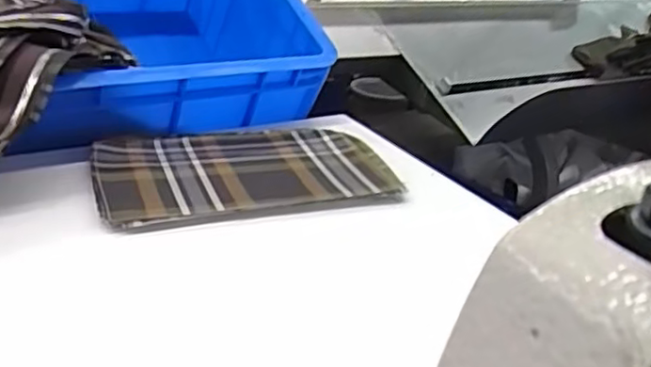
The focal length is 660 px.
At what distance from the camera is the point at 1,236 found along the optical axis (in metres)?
0.48

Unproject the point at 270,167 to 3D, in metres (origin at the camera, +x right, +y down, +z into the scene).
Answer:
(-0.051, -0.014, 0.614)

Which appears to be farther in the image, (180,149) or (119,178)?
(180,149)

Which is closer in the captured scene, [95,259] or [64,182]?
[95,259]

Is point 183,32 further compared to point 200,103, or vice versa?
point 183,32

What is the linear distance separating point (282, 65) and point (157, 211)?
9.62 inches

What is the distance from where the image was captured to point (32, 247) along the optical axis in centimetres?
47.8

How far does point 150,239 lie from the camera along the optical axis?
0.50 meters

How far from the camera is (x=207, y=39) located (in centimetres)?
97.3

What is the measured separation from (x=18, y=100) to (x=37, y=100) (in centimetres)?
1.3

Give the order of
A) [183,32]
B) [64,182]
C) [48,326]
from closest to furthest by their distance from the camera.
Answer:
[48,326] → [64,182] → [183,32]

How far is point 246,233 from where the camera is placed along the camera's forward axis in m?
0.53

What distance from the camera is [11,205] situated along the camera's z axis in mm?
516

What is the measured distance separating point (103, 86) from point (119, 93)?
0.079ft

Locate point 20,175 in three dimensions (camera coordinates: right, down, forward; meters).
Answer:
(-0.260, -0.007, 0.561)

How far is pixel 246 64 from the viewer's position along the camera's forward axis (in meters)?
0.66

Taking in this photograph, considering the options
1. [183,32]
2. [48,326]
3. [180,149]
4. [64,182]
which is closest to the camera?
[48,326]

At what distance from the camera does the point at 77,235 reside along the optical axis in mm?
492

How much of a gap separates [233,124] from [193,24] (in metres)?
0.33

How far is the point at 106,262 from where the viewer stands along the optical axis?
49.6 centimetres

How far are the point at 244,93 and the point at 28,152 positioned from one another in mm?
216

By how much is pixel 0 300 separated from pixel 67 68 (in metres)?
0.21

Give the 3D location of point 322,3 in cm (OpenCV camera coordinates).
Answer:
(-0.6, -32.0, 117.0)
